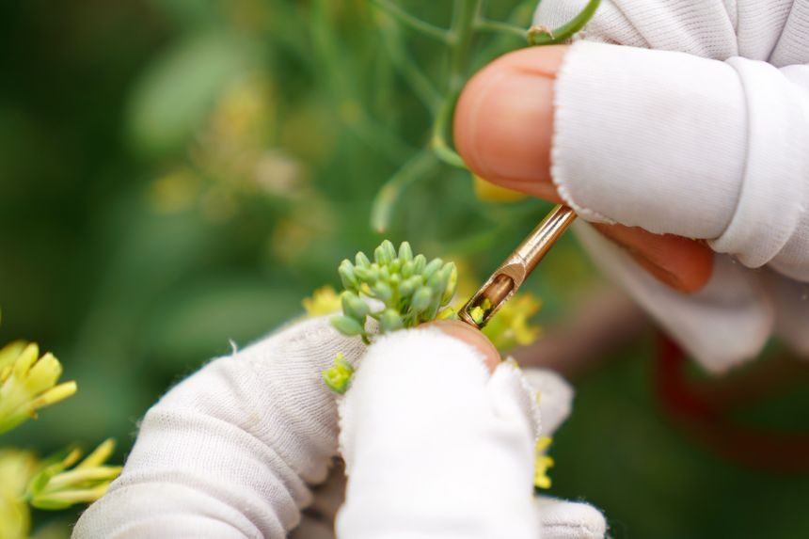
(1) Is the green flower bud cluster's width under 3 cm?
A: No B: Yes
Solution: B
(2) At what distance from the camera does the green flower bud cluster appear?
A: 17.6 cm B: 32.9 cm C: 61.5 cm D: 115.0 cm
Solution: A
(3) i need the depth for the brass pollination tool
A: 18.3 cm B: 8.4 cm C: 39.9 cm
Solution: A
